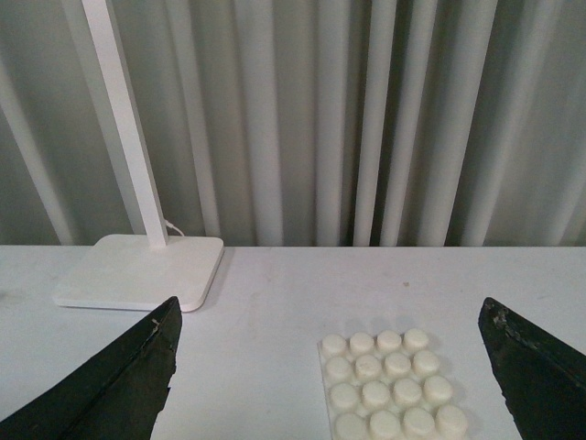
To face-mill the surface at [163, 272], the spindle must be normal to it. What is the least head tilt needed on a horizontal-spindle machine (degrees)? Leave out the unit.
89
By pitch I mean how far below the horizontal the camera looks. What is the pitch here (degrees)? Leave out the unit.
30
